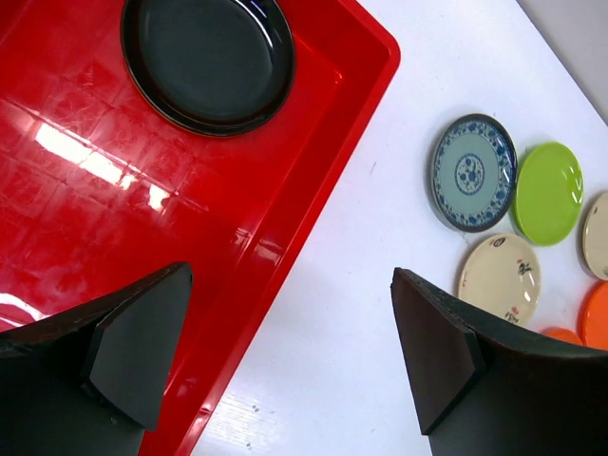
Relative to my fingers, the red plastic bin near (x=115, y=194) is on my left.
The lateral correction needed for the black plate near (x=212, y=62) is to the left.
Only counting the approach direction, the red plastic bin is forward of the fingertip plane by 14.5 centimetres.
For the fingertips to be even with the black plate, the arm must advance 24.4 centimetres.
